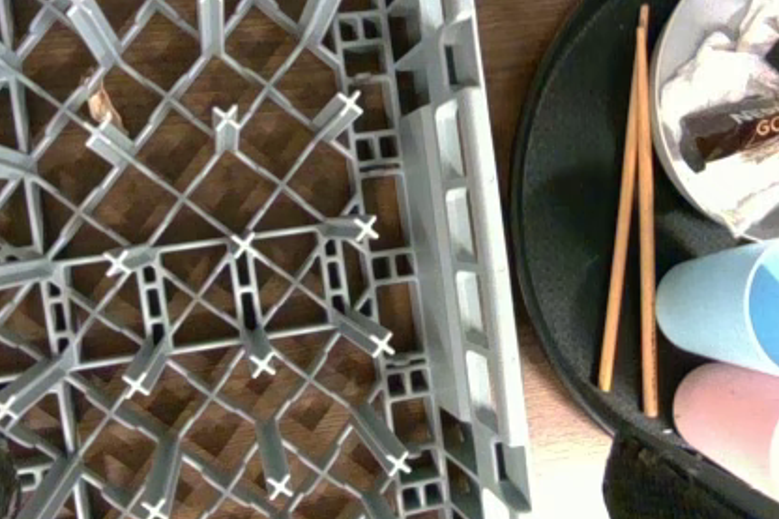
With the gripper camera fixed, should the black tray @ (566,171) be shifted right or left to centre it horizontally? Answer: Left.
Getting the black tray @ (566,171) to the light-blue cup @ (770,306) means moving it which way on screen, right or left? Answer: Right.
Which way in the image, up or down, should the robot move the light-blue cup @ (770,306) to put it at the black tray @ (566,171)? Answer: Up.
